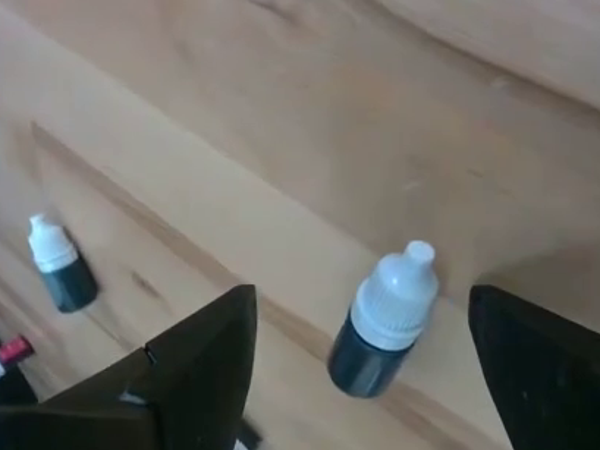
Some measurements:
**In this picture, how far from the camera is the spot at pixel (52, 53)? (in millimeters) Roughly is fine. Format: JSON**
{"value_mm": 168}

**The spot at pixel (330, 96) further away than the spot at pixel (160, 24)? Format: JSON**
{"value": false}

**How far is the spot at pixel (330, 96) from the spot at pixel (521, 78)? (in millimeters) Roughly is fine. Format: JSON**
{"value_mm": 41}

**What is the true 3D distance from the spot at pixel (52, 53) to the spot at pixel (31, 371)? (in millimeters) Roughly is fine. Format: JSON**
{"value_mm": 369}

